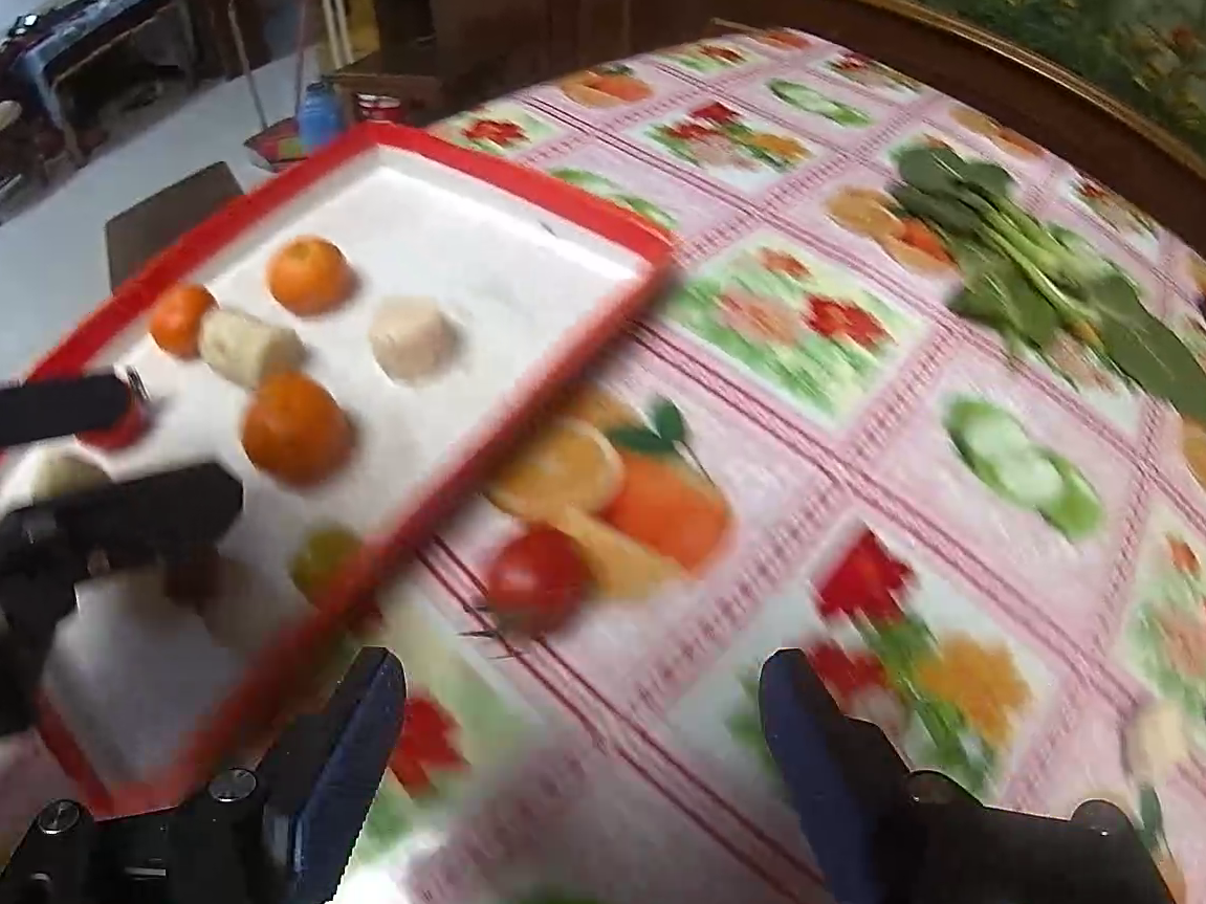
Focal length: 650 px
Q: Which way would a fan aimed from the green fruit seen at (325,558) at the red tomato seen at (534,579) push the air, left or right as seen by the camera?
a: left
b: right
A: b
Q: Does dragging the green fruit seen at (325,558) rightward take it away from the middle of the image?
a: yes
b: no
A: b
